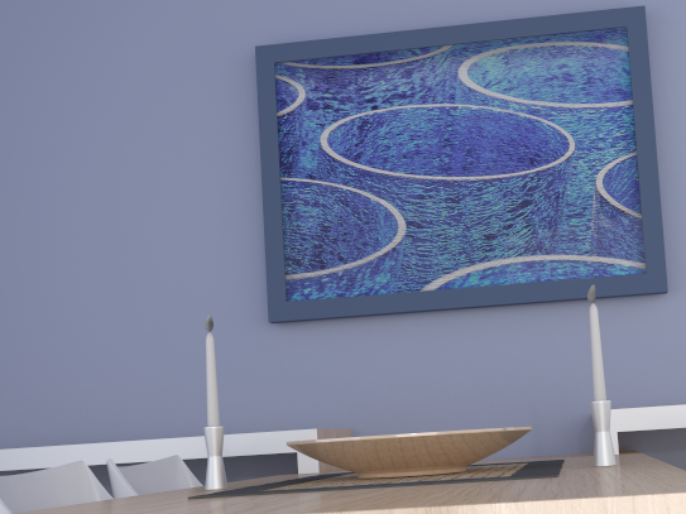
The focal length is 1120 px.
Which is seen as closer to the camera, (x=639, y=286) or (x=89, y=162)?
(x=639, y=286)

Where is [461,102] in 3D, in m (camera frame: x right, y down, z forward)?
(0.38, -0.49, 3.56)

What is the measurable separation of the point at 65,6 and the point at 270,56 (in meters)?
0.78

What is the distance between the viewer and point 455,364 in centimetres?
351

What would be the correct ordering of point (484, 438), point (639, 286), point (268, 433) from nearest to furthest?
point (484, 438) → point (268, 433) → point (639, 286)

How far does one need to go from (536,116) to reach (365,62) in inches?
22.8

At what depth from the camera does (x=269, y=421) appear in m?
3.61

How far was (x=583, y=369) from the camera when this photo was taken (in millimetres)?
3423

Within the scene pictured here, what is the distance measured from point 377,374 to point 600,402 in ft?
5.09

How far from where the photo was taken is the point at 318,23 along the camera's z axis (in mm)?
3782

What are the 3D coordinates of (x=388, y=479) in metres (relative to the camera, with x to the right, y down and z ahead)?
(0.08, 0.42, 2.08)

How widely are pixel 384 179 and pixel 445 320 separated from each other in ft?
1.59

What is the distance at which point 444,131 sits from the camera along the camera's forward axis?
3564 millimetres

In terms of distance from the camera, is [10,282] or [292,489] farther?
[10,282]

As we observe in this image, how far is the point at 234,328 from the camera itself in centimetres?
368

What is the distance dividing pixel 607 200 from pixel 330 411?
110cm

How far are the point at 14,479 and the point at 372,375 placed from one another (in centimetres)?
146

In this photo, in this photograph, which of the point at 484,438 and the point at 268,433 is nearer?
the point at 484,438

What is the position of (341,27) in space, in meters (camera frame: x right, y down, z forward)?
(0.00, -0.75, 3.76)

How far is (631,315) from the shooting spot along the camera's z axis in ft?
11.2

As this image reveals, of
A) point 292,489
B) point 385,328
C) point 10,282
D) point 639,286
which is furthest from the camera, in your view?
point 10,282

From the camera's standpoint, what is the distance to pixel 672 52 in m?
3.51

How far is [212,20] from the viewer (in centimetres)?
386
